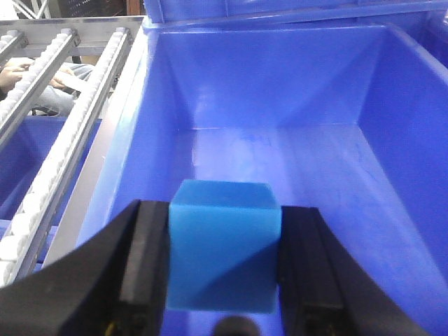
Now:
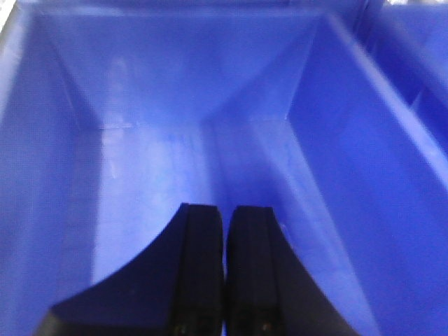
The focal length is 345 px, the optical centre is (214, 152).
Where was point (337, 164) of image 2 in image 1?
[406, 152]
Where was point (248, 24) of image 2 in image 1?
[321, 38]
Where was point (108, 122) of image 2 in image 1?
[200, 123]
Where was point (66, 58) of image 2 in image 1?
[175, 69]
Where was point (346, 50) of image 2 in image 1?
[411, 52]
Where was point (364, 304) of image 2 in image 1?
[437, 275]
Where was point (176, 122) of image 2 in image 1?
[256, 126]
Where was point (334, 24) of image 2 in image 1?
[399, 34]
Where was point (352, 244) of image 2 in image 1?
[424, 223]
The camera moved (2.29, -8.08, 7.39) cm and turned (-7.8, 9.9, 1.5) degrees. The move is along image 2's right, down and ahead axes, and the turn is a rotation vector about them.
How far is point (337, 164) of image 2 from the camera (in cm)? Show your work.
Same point in image 1: (406, 152)
Lens distortion: small
With the camera's turn undone = (406, 152) rotated by (7.8, -9.9, -1.5) degrees = (335, 102)
Shift in y = 102 - 164 = -62 px
Pixels from centre = 102 - 152 = -50 px
Depth = (focal length · move down - pixels from centre · move ahead) / shift = (345 · (-8.08) - (-50) · 7.39) / (-62) = (-2787.6 - (-369.5)) / (-62) = -2418.1 / (-62) = 39.0 cm
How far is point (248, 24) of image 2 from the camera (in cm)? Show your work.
Same point in image 1: (321, 38)
Lens distortion: small
With the camera's turn undone = (321, 38) rotated by (7.8, -9.9, -1.5) degrees = (259, -14)
Shift in y = -14 - 24 = -38 px
Pixels from centre = -14 - 152 = -166 px
Depth = (focal length · move down - pixels from centre · move ahead) / shift = (345 · (-8.08) - (-166) · 7.39) / (-38) = (-2787.6 - (-1226.74)) / (-38) = -1560.86 / (-38) = 41.1 cm
